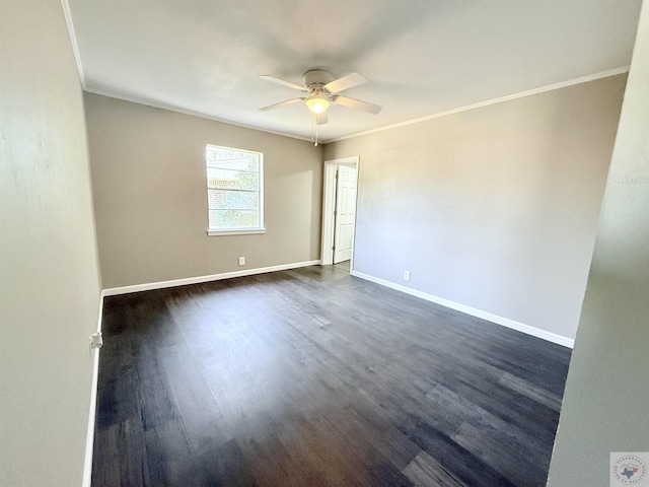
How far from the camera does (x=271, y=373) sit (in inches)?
76.9

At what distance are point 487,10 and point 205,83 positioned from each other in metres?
2.42

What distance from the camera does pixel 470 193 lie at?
3.07 meters

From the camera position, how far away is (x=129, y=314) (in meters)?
2.82

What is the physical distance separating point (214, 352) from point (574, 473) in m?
2.25

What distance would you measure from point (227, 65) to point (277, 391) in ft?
8.63

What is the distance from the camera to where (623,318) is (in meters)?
0.46

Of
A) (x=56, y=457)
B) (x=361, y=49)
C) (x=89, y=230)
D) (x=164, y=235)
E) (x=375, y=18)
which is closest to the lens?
(x=56, y=457)

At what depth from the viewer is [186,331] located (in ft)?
8.27

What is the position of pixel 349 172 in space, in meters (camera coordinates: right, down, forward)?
(0.52, -1.48, 5.43)

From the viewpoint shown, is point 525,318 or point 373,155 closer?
point 525,318

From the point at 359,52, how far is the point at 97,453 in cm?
294

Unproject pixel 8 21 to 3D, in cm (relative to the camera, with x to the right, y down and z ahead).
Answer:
(-83, -58, 68)

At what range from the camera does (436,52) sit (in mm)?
1924

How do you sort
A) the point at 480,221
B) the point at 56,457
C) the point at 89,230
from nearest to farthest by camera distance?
the point at 56,457
the point at 89,230
the point at 480,221

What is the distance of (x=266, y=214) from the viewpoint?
4.54 m

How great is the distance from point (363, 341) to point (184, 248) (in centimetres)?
289

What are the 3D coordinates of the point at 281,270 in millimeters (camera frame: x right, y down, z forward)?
(-810, 505, 4859)

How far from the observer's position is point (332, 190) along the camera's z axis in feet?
17.1

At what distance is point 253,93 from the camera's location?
9.15ft

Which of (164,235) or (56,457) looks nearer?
(56,457)

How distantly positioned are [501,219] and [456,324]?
4.10ft

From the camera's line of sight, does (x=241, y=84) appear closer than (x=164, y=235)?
Yes
